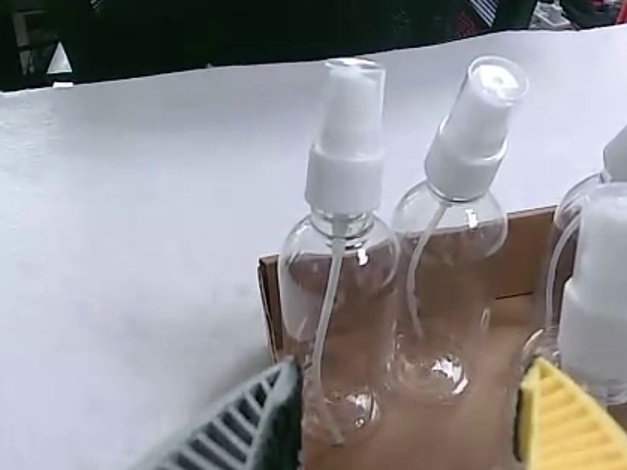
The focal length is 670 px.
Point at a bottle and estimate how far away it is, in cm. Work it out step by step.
Location: (340, 255)
Endpoints: (282, 247), (399, 255)
Apparent size = sqrt((399 - 282)^2 + (255 - 247)^2) = 117 px
Real size: about 3.9 cm
Depth = focal length * real size / apparent size = 670 * 3.9 / 117 = 22.3 cm
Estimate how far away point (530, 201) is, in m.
0.398
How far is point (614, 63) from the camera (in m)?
0.522
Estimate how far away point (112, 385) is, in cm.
30.2
